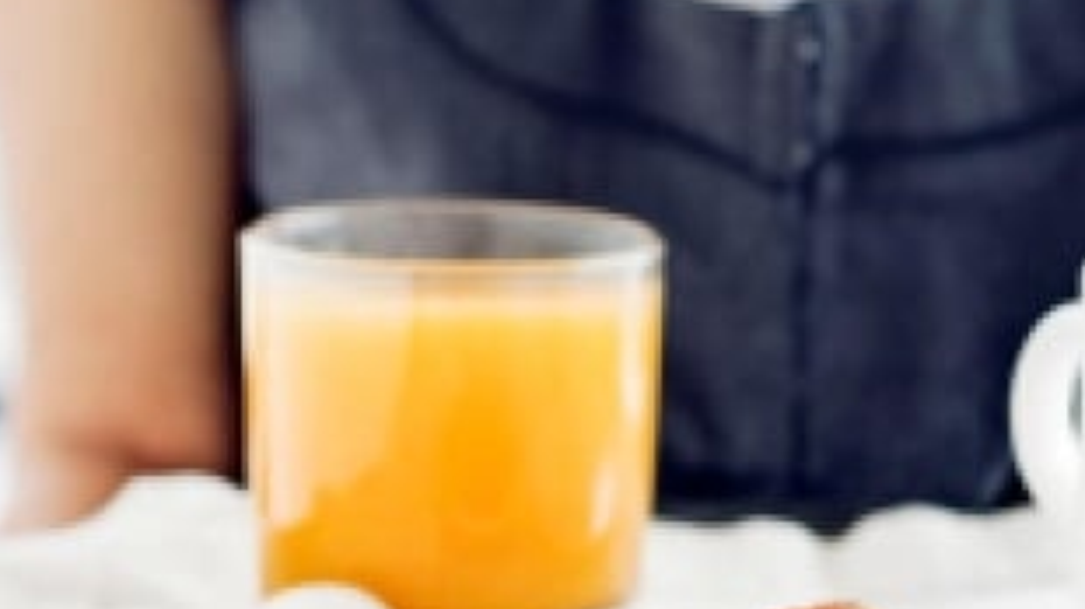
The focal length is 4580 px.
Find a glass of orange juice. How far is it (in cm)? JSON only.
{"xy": [453, 404], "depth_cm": 96.2}
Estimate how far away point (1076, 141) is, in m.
1.21
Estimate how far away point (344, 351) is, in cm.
95.8
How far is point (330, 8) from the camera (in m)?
1.20
